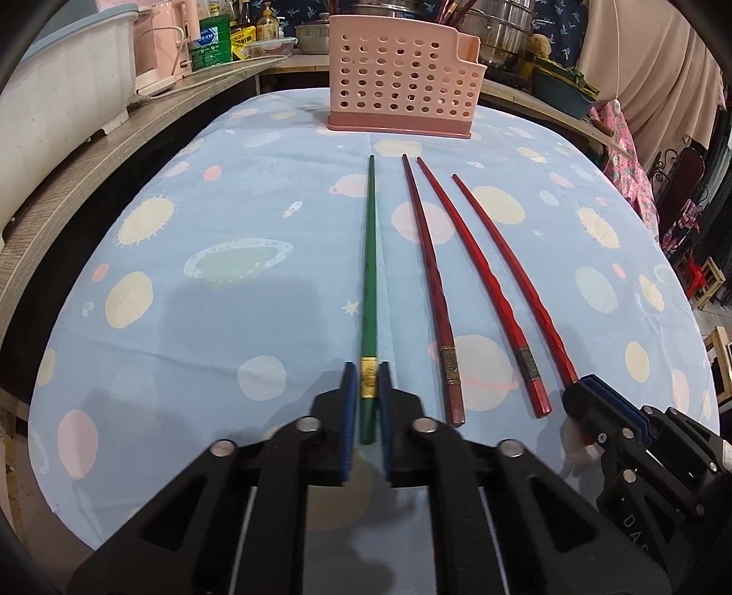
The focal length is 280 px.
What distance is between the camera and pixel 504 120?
15.74 inches

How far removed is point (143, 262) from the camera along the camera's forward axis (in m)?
0.16

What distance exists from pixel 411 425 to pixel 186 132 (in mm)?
437

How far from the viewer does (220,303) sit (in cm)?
14.6

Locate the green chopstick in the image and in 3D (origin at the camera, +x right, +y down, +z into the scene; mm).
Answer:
[369,256], at (2, -25, 172)

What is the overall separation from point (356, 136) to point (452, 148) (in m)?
0.11

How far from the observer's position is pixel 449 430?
0.243 feet

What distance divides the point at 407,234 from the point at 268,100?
39.8cm

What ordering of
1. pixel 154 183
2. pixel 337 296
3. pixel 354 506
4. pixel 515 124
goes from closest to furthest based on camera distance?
pixel 354 506, pixel 337 296, pixel 154 183, pixel 515 124

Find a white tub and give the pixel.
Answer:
(60, 68)

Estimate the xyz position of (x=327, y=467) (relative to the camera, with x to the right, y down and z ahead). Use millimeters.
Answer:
(-11, 46, 65)

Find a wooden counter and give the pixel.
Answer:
(92, 174)

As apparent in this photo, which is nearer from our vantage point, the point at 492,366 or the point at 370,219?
the point at 492,366

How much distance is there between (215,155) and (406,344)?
11.09 inches

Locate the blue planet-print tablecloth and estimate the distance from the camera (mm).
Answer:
(228, 320), 141 mm

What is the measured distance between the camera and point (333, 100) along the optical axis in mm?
263

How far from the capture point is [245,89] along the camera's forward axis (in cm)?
43.3

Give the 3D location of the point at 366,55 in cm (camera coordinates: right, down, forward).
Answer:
(-0.1, -25.5, 21.6)

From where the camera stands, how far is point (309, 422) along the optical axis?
0.08 metres

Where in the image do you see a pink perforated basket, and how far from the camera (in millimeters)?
[403, 73], 235 millimeters

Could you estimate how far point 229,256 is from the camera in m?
0.17

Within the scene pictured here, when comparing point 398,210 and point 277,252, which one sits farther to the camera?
point 398,210
